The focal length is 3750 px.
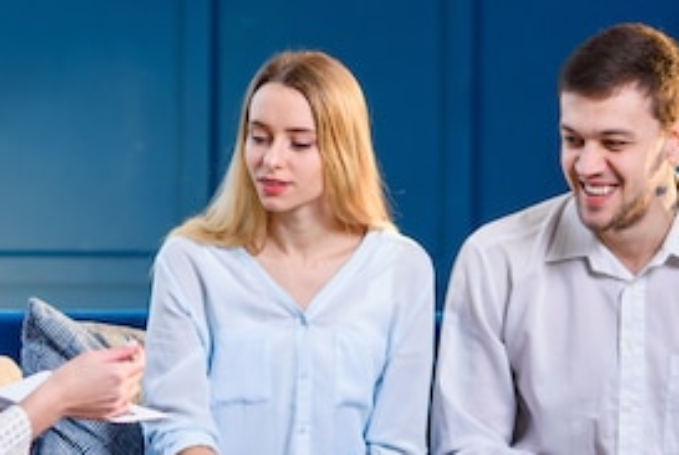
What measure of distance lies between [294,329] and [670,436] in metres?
0.57

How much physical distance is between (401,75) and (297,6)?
0.98 feet

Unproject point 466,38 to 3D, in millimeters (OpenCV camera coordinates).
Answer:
(301, -449, 8938)

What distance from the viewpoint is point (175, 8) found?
8.86m

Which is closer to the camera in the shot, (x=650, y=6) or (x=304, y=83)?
(x=304, y=83)

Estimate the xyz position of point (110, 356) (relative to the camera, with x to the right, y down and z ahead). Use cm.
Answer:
(-27, 15, 435)

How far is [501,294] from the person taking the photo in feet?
18.3

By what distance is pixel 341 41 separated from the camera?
351 inches

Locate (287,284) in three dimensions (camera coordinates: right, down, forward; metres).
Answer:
(-0.08, 0.08, 5.55)

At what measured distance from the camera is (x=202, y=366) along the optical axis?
543cm

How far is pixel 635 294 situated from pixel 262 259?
0.56 m

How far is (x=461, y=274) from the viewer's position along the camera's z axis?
560 cm

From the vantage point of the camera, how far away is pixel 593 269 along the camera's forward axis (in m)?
5.56

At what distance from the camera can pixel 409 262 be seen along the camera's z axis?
560 cm

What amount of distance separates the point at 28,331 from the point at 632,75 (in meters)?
1.08

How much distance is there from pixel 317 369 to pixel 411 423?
0.16 metres

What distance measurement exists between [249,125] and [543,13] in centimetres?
350

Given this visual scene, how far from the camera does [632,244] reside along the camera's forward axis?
18.3 ft

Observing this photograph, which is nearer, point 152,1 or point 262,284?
point 262,284

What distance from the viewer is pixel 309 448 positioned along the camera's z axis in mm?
5397

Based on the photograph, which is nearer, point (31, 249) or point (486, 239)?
point (486, 239)
